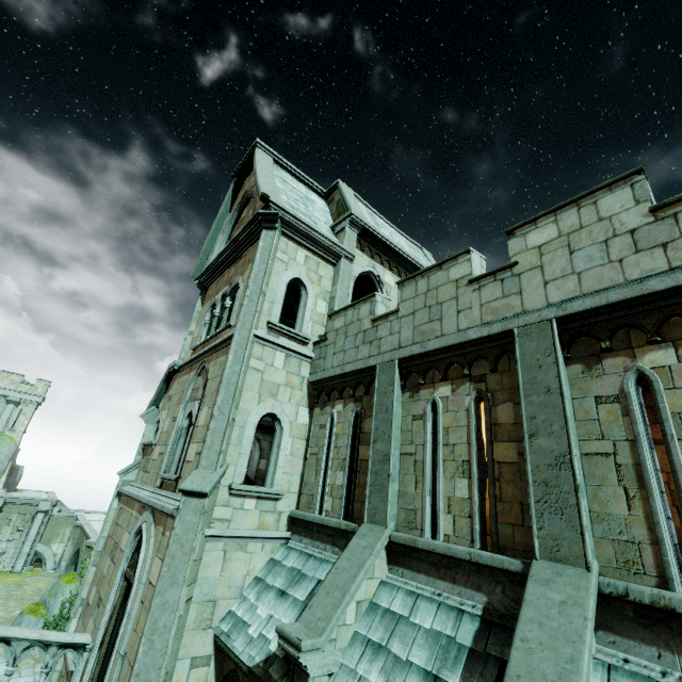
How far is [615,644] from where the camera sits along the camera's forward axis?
3795 millimetres

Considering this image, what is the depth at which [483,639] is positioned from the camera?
4469 mm

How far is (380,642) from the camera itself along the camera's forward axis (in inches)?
202

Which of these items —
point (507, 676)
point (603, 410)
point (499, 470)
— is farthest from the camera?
point (499, 470)

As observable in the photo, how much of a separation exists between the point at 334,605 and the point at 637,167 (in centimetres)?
821

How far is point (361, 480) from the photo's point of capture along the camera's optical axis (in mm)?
7539

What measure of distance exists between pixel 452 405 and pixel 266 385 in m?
5.05

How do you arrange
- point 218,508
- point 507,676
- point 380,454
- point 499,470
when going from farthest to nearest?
point 218,508 → point 380,454 → point 499,470 → point 507,676

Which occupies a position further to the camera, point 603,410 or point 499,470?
point 499,470

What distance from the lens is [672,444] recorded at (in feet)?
13.1

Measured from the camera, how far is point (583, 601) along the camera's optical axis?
3.77 metres

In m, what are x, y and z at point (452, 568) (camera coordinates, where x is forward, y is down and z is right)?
(5.39, 3.60, 1.76)

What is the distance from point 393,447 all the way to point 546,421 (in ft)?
9.64

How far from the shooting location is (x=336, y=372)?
9.24m

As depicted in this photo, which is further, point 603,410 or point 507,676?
point 603,410

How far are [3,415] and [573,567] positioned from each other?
45941 millimetres

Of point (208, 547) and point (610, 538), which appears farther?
point (208, 547)

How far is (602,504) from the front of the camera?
432 centimetres

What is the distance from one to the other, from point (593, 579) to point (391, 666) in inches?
117

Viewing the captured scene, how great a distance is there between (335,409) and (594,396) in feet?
19.1

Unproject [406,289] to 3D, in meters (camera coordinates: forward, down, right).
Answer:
(8.31, -1.26, 1.60)

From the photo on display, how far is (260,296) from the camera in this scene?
9.63 m

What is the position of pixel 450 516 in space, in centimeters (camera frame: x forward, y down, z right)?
(575, 296, 184)
